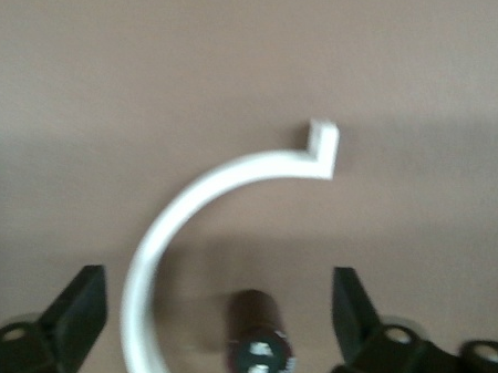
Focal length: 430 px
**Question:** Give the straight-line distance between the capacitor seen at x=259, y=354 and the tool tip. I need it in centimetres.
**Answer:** 3.5

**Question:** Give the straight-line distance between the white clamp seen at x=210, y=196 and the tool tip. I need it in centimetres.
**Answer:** 5.4

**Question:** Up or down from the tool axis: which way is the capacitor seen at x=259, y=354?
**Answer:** down

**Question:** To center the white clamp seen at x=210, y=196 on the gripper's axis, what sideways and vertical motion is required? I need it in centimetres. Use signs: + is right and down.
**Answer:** [-0.7, -2.8]

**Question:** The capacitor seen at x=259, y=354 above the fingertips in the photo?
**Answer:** no

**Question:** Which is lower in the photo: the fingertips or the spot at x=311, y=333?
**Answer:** the spot at x=311, y=333

